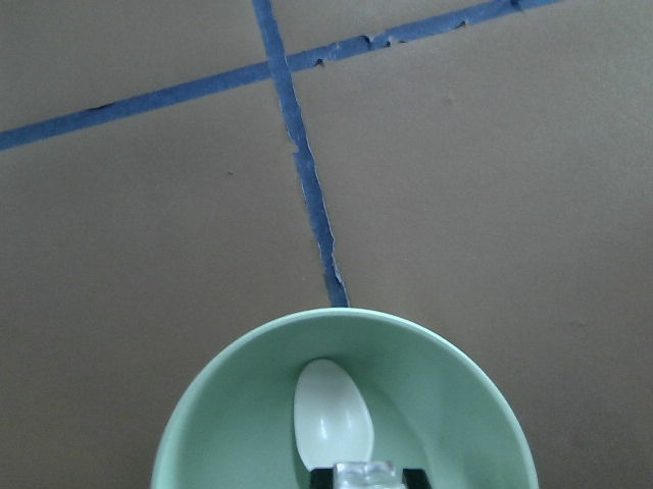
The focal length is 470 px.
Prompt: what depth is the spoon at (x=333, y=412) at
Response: 210 mm

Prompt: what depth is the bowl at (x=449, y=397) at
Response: 189 mm

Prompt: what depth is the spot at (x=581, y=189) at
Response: 231 mm

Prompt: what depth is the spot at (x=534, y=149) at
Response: 234 mm

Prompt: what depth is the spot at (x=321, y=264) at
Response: 231 mm

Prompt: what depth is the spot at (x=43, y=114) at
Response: 247 mm

